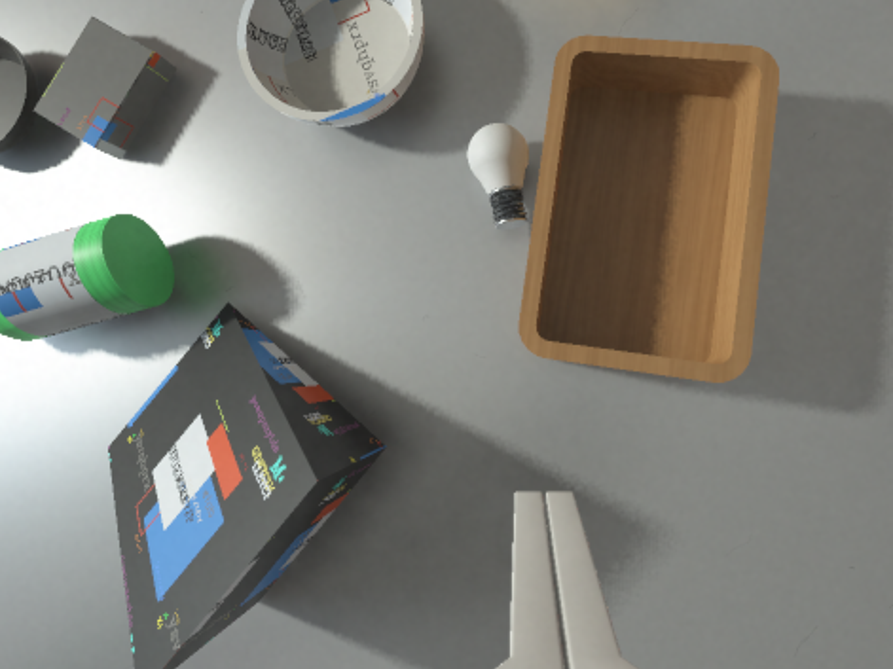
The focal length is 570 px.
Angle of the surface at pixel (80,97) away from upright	90 deg
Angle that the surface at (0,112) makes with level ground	0 deg
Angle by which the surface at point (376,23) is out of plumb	90 deg
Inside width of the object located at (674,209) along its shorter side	0.08 m
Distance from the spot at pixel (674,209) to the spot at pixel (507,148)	0.09 m
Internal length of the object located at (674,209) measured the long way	0.13 m
